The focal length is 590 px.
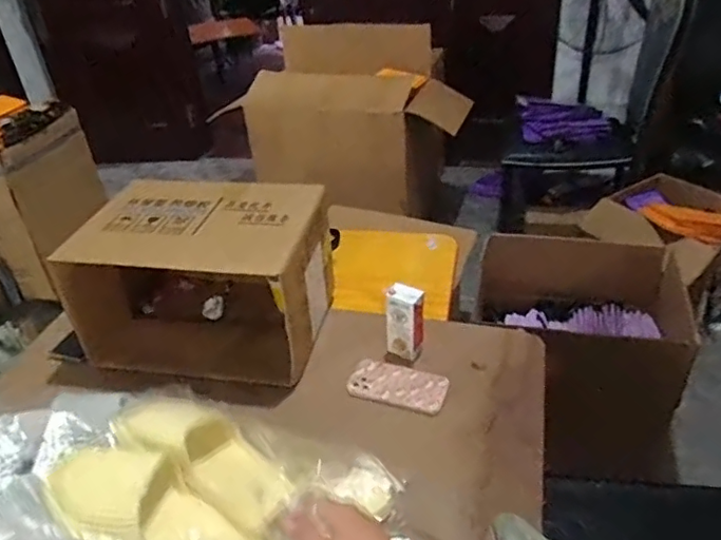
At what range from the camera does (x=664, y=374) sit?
114.2 centimetres

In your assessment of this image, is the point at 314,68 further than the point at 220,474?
Yes

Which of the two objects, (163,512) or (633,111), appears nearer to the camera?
(163,512)

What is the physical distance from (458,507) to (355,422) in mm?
270

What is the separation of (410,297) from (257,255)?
0.289m

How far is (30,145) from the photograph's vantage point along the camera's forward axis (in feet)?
5.918

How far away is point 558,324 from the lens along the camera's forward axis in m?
1.529

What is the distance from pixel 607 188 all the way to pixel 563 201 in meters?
0.177

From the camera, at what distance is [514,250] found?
1.504 m

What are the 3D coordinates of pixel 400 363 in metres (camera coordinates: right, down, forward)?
(0.070, 0.162, 1.031)

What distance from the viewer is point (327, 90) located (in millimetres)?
2035

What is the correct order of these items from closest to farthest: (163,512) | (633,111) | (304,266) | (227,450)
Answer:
(163,512) < (227,450) < (304,266) < (633,111)

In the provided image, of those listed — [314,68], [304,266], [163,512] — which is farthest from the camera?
[314,68]

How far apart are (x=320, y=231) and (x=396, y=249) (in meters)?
0.361

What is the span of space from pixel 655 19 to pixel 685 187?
568mm

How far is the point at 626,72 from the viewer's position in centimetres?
200.1

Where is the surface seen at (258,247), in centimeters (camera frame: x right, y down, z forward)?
(-18.1, -4.0, 105.3)

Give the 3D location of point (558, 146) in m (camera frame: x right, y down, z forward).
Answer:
(0.655, -0.410, 1.964)

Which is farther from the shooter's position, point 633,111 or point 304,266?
point 633,111

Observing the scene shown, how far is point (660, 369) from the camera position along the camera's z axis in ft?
3.738

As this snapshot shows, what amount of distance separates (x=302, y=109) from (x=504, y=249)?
0.901m

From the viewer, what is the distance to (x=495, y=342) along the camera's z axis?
101.6 centimetres

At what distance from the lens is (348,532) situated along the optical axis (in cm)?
46.5
